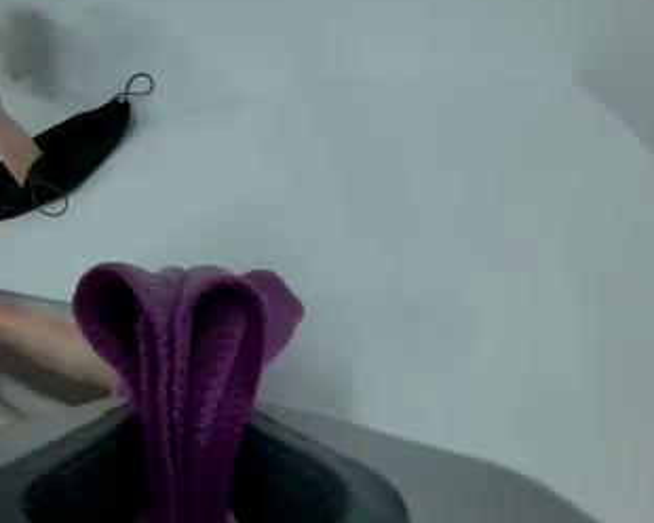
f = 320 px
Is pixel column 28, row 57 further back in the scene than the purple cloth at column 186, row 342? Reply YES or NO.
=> YES
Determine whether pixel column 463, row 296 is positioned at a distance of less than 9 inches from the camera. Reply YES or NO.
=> YES
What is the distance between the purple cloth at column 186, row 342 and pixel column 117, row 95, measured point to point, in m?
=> 0.44 meters
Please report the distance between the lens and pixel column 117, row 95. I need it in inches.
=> 13 inches
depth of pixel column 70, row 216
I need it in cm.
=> 24 centimeters
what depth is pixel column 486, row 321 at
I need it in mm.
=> 149 millimeters
